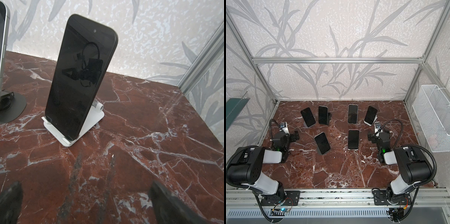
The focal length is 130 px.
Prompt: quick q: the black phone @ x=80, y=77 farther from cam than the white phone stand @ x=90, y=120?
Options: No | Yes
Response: No

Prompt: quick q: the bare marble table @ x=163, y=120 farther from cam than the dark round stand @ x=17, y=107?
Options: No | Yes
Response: Yes

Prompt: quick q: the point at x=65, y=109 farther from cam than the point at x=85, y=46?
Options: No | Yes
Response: Yes

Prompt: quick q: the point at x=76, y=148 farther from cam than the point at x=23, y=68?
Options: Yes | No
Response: No

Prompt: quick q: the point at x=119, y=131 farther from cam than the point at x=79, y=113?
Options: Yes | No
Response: Yes

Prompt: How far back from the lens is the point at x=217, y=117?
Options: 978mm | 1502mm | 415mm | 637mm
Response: 415mm

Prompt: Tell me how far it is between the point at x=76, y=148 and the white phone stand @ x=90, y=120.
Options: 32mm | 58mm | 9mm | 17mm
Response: 58mm

